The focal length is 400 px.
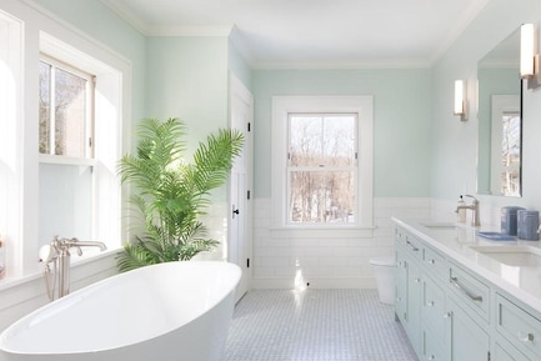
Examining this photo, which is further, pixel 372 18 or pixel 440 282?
pixel 372 18

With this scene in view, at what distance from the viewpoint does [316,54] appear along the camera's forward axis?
4328 mm

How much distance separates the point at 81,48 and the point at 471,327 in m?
2.85

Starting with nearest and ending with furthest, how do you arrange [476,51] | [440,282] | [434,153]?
[440,282] → [476,51] → [434,153]

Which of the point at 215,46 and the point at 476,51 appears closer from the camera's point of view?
the point at 476,51

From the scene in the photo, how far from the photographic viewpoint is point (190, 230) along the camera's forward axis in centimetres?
332

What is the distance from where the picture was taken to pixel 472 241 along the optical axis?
6.75 feet

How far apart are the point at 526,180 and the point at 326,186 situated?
2563mm

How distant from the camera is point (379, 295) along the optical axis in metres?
4.15

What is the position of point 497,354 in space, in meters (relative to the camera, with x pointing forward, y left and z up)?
(1.31, -0.77, -0.59)

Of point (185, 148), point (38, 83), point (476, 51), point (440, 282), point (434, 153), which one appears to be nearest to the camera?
point (440, 282)

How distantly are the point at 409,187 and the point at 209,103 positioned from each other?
245 cm

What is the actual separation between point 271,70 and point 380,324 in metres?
2.99

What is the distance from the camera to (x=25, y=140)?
233 centimetres

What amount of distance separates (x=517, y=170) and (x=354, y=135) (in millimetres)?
2393

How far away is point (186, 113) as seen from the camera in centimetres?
372

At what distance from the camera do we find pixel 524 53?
213 cm

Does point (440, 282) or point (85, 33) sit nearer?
point (440, 282)

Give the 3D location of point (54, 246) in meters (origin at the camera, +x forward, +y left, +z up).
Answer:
(2.32, 1.20, -0.37)

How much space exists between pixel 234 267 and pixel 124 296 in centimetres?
70

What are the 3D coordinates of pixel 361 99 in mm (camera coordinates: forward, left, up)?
(4584, -1060, 937)

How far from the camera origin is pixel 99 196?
130 inches

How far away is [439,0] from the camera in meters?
2.99
